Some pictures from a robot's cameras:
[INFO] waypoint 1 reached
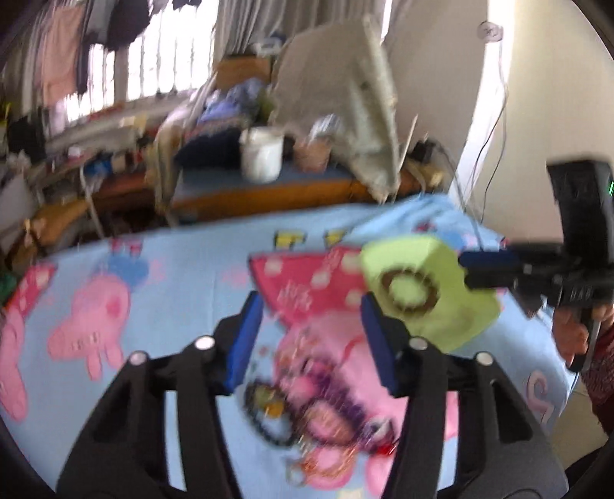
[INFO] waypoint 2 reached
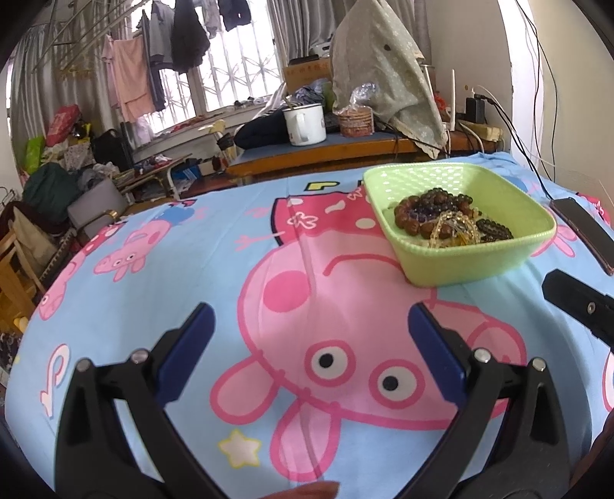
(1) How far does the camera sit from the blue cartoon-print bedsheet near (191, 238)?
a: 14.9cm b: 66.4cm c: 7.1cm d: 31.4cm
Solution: d
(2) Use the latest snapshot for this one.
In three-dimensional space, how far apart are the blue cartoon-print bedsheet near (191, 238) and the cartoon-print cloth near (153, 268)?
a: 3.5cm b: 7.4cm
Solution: b
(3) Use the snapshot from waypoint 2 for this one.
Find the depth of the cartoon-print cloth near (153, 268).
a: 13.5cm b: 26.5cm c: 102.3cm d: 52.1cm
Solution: b
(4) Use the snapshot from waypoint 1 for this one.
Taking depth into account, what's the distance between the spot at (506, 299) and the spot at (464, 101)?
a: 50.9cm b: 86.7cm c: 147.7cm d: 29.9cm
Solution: a
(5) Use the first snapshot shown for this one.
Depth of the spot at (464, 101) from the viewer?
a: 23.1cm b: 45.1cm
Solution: b
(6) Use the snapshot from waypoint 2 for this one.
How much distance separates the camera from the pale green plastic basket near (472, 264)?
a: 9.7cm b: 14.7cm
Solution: b
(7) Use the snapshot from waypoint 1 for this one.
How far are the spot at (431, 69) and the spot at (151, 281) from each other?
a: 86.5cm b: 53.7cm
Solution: a
